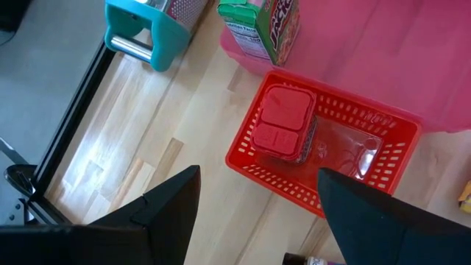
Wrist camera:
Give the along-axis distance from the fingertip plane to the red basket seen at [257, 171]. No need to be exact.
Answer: Roughly 0.14 m.
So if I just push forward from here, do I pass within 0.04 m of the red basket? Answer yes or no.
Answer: No.
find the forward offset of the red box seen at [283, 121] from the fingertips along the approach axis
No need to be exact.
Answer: 0.11 m or so.
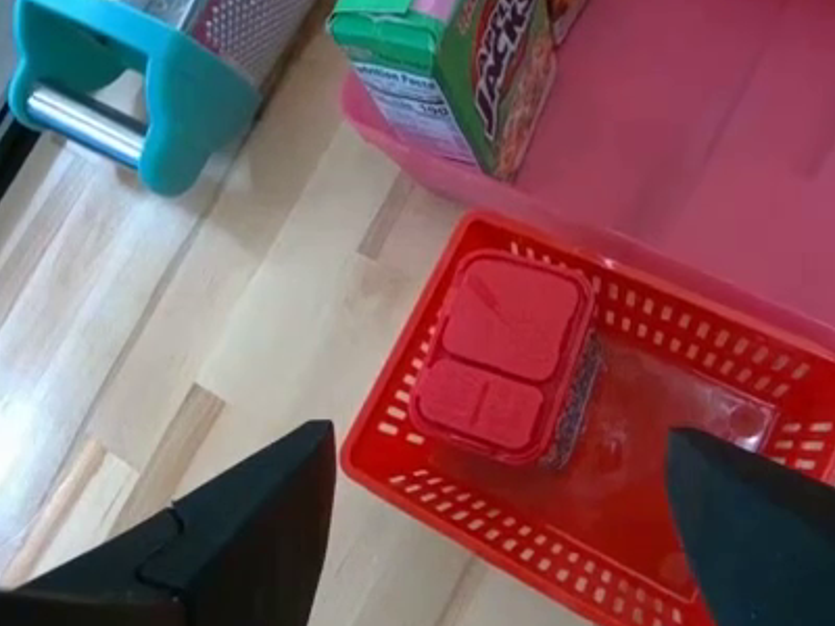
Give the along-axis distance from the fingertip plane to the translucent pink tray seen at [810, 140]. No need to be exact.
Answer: Roughly 0.21 m.
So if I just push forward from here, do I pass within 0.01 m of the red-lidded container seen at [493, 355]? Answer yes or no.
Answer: No.
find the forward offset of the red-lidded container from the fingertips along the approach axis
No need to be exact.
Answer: 0.10 m or so.
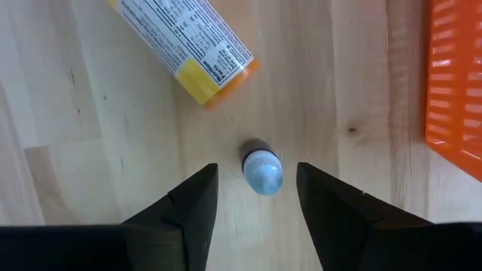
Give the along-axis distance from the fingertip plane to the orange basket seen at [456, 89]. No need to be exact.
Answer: Roughly 0.02 m.
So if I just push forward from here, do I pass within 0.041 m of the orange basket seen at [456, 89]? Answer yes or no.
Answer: No.
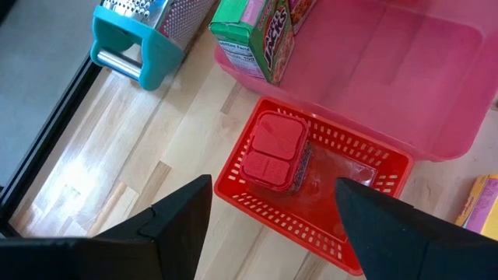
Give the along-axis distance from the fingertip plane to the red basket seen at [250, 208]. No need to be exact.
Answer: Roughly 0.11 m.
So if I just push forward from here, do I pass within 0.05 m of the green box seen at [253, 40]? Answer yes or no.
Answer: No.
